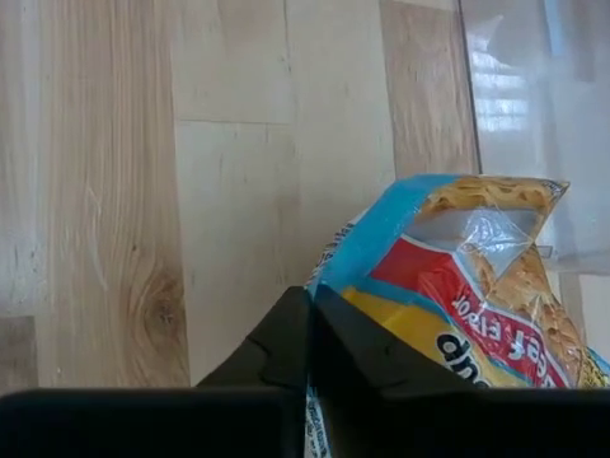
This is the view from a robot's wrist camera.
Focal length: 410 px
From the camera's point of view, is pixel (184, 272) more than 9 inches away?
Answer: No
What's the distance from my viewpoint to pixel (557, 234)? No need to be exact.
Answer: Approximately 8 inches
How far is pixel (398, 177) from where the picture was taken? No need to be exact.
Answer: Approximately 7 inches
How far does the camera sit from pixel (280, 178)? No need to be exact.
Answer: Approximately 6 inches
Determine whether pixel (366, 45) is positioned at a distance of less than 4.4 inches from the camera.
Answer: No
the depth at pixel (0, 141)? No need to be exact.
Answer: Approximately 4 inches
